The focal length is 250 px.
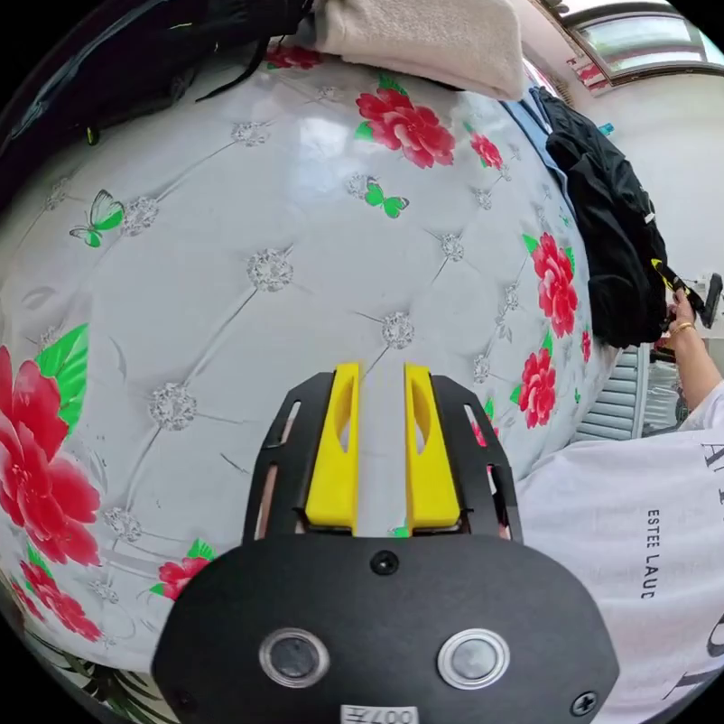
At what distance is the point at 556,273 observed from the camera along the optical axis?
0.296m

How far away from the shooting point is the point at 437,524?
5.8 cm

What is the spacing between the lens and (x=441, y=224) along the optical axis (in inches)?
7.80

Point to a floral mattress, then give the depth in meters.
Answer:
(225, 287), 0.132 meters

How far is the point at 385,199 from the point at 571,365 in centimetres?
38.6

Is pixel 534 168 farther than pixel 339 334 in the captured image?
Yes

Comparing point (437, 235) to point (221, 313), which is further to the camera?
point (437, 235)

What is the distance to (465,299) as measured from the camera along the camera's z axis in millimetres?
210

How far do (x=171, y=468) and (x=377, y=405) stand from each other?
14.0cm

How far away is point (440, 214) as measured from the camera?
0.197 metres

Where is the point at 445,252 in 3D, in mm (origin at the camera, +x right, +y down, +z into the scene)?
(70, -95, 200)

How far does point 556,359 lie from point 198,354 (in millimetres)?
407

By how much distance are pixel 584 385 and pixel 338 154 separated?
0.532 meters

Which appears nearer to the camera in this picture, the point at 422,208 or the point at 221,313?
the point at 221,313

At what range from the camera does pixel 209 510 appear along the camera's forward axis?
0.127 meters

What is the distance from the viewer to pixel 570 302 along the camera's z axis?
32.2cm

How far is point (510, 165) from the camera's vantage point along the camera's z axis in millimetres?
255

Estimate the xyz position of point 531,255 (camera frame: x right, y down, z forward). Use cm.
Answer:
(21.5, -13.9, 26.4)
